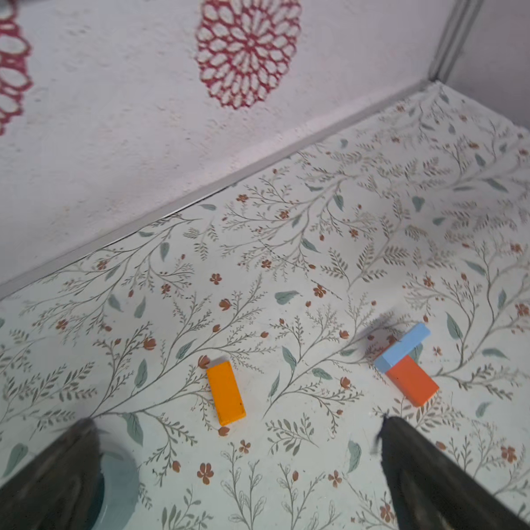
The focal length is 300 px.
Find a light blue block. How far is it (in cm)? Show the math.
Pixel: (400, 348)
Opposite edges: (376, 369), (426, 327)
Size in pixels = sqrt((426 - 376)^2 + (369 - 327)^2) = 65 px
True size: about 6.8 cm
Distance = focal length * true size / size in pixels = 300 * 6.8 / 65 = 31.4 cm
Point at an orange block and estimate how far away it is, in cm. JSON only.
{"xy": [222, 382], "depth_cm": 33.5}
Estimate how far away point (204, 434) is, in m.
0.323
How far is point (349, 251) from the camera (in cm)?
42.7
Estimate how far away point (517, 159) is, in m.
0.494
